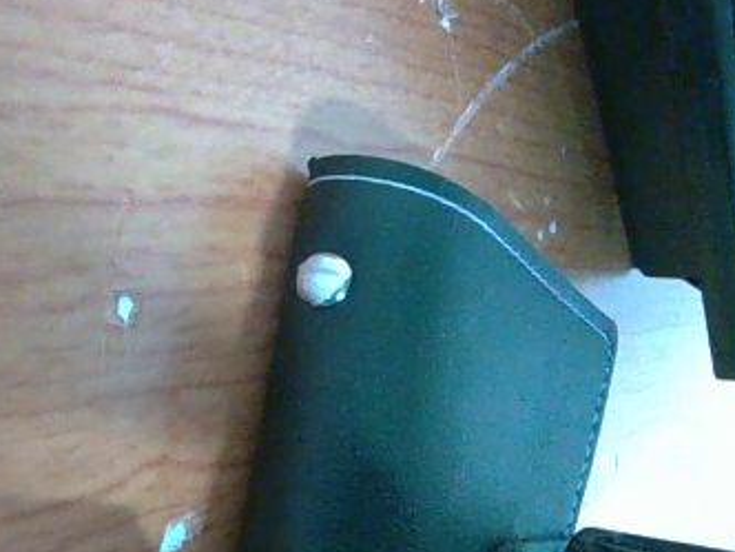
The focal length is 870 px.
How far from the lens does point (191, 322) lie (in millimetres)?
98

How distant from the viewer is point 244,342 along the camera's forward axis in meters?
0.106

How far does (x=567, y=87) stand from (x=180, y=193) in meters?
0.115

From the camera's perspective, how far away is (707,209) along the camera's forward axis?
178 millimetres

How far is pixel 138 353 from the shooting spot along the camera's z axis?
92 millimetres

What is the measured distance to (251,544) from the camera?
100 millimetres

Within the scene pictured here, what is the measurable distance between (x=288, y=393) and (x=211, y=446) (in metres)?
0.011

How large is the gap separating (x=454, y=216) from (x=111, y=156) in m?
0.044

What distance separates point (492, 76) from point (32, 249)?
10.1 cm

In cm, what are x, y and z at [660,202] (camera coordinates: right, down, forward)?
(6.4, -1.6, 19.7)

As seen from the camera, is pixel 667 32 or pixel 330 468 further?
pixel 667 32

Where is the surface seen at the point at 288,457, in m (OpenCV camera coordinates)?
(-0.009, 0.021, 0.101)

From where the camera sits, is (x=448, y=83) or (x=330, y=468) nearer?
(x=330, y=468)

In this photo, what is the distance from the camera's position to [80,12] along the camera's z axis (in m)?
0.085

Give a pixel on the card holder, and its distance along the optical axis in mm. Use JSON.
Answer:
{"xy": [446, 395], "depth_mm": 109}

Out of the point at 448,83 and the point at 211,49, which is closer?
the point at 211,49

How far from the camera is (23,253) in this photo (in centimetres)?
8.0

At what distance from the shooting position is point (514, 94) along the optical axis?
0.166m
